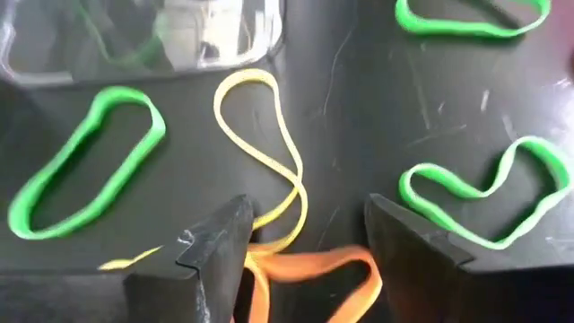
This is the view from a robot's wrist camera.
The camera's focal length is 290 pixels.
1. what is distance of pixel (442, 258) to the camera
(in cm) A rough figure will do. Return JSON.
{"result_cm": 6}
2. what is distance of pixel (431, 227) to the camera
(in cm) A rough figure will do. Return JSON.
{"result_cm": 8}
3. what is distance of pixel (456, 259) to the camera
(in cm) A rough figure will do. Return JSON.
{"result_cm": 6}
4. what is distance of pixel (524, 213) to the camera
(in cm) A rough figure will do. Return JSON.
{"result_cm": 11}
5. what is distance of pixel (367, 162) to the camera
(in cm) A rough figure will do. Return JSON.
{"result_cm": 12}
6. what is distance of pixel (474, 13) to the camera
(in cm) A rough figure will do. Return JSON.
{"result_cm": 15}
